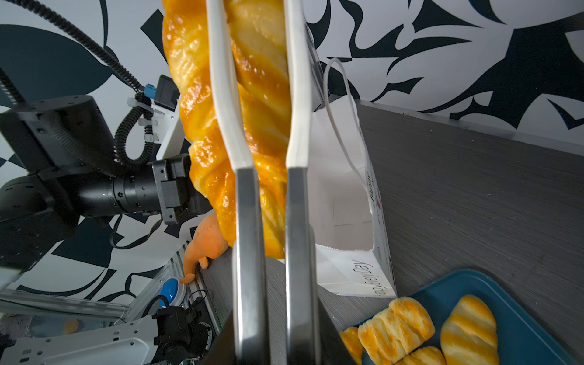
- the point at [456, 244] camera range (centimetres): 36.3
- the point at [509, 191] camera range (centimetres): 36.5
- the point at [166, 326] camera range (centimetres): 41.9
